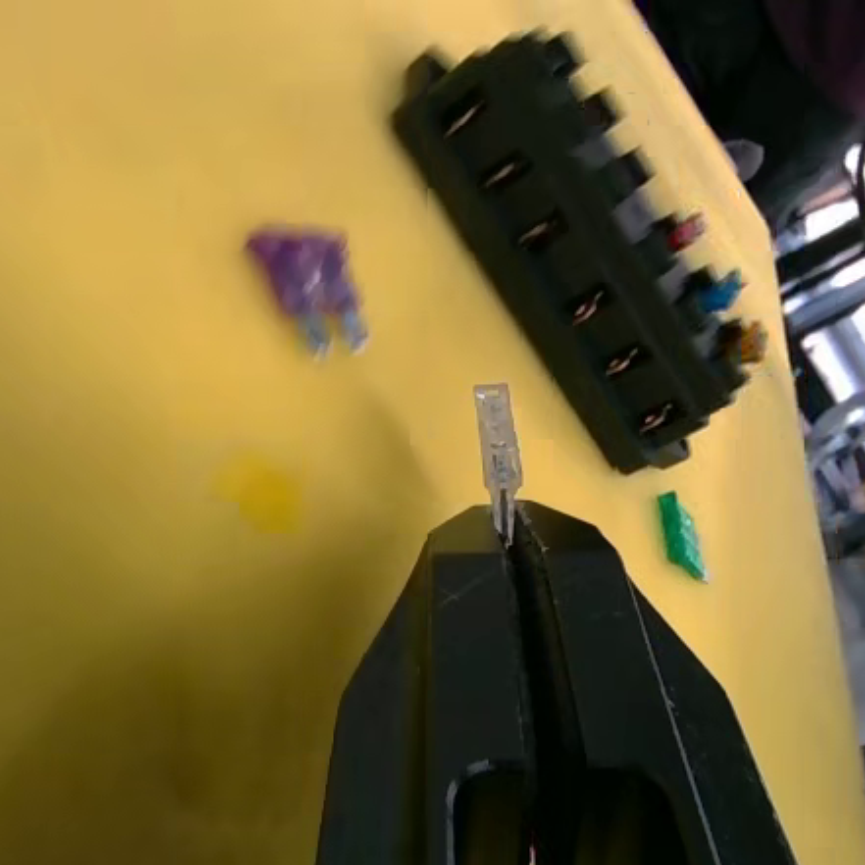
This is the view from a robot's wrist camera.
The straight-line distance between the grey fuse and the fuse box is 73 mm.
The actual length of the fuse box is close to 90 mm.
